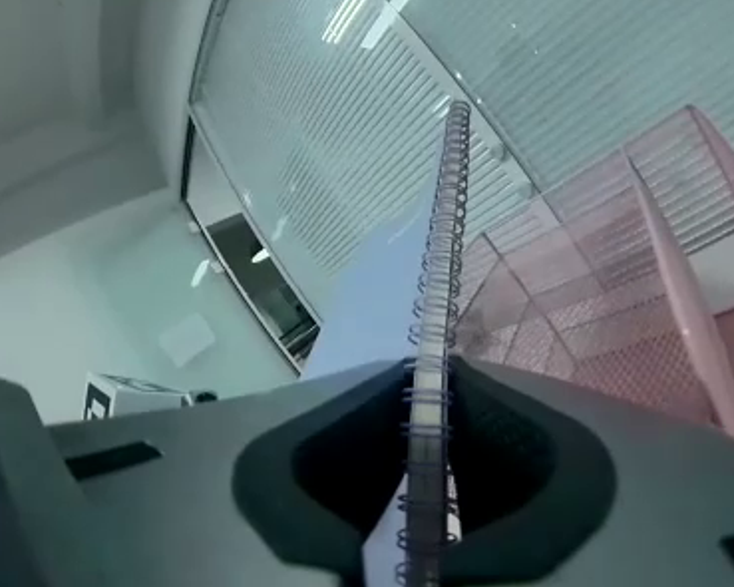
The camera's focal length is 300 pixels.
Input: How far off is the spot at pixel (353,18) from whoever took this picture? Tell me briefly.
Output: Around 21.0 in.
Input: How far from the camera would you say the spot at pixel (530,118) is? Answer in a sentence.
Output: The camera is 16.6 in from the spot at pixel (530,118).
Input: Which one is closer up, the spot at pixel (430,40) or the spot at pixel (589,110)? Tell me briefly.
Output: The spot at pixel (589,110), it seems.
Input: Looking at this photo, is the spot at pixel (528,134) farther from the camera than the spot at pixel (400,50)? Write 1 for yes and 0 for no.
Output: 0
